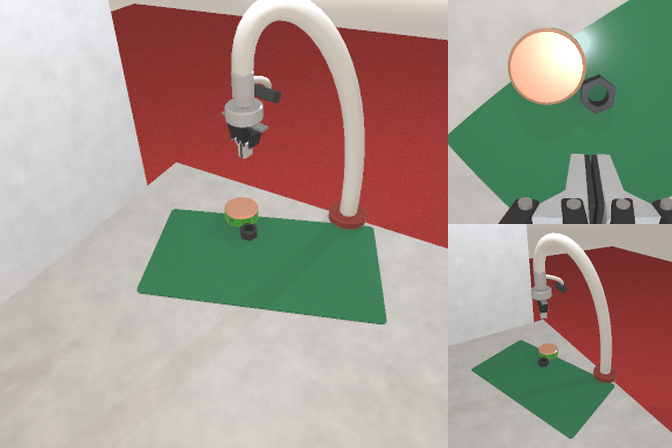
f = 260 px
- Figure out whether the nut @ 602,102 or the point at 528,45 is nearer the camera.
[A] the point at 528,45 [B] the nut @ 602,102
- A
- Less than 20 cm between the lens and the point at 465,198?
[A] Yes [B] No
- B
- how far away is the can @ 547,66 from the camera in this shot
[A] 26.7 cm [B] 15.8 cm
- A
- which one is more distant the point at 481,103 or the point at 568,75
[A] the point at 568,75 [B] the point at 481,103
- B
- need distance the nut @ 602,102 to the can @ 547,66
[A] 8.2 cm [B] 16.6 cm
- A
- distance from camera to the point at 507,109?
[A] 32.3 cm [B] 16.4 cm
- A
